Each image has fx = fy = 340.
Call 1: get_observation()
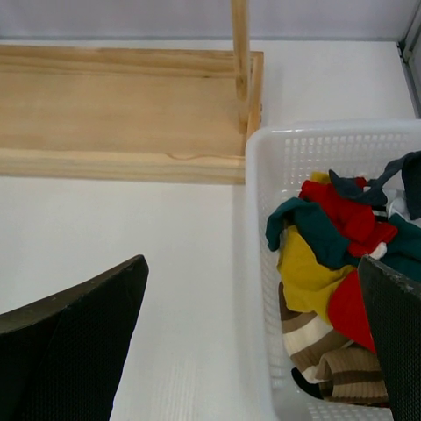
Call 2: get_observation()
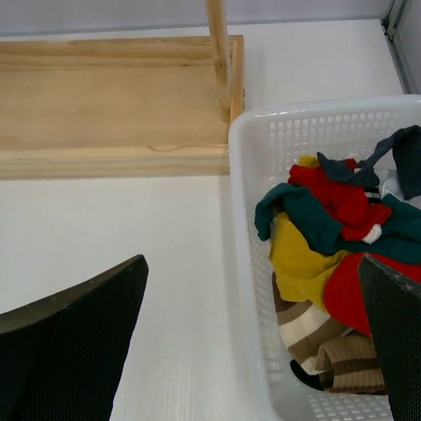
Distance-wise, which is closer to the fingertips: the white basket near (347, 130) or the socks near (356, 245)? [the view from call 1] The closer one is the socks.
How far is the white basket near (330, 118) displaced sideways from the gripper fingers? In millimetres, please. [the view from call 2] Roughly 93 millimeters right.
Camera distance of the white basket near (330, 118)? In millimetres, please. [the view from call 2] 427 millimeters.
